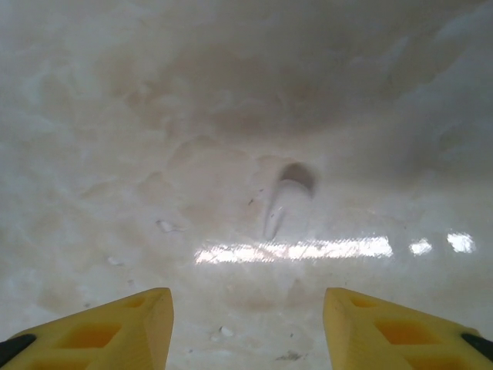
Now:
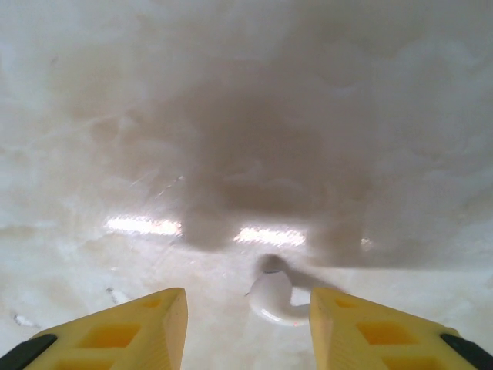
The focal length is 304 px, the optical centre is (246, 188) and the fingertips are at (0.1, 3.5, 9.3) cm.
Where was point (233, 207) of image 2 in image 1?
[222, 132]
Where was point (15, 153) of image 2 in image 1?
[89, 131]
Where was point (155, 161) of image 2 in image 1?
[167, 111]
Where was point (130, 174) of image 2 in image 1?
[154, 125]
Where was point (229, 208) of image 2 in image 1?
[220, 133]
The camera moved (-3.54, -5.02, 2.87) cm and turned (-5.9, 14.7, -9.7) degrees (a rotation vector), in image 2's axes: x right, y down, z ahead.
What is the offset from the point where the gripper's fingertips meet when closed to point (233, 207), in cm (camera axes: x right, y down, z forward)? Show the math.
Match in image 1: (222, 132)
Lens distortion: small
Corrected for the turn = (222, 132) rotated by (5.9, -14.7, 9.7) degrees = (152, 85)
Parallax in y = 85 - 207 = -122 px
Pixels from centre = 85 - 188 = -103 px
Depth = (focal length * move down - pixels from centre * move ahead) / parallax = (304 * (-5.02) - (-103) * 2.87) / (-122) = (-1526.08 - (-295.61)) / (-122) = -1230.47 / (-122) = 10.1 cm
Right of the camera = (x - centre x) * depth / focal length = (233 - 246) * 10.1 / 304 = -0.4 cm
Down from the camera = (y - centre y) * depth / focal length = (207 - 188) * 10.1 / 304 = 0.6 cm
From the fingertips = (right, down, depth) - fingertips = (-0.4, 0.6, 10.1) - (0.1, 3.5, 9.3) = (-0.5, -2.9, 0.8) cm
Would closing now pinch that exact spot? no
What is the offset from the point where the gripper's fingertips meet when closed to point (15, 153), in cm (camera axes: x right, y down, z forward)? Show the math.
Match in image 1: (89, 131)
Lens distortion: small
Corrected for the turn = (89, 131) rotated by (5.9, -14.7, 9.7) degrees = (-17, 44)
Parallax in y = 44 - 153 = -109 px
Pixels from centre = 44 - 188 = -144 px
Depth = (focal length * move down - pixels from centre * move ahead) / parallax = (304 * (-5.02) - (-144) * 2.87) / (-109) = (-1526.08 - (-413.28)) / (-109) = -1112.8 / (-109) = 10.2 cm
Right of the camera = (x - centre x) * depth / focal length = (15 - 246) * 10.2 / 304 = -7.8 cm
Down from the camera = (y - centre y) * depth / focal length = (153 - 188) * 10.2 / 304 = -1.2 cm
From the fingertips = (right, down, depth) - fingertips = (-7.8, -1.2, 10.2) - (0.1, 3.5, 9.3) = (-7.9, -4.7, 0.9) cm
Would closing now pinch that exact spot? no
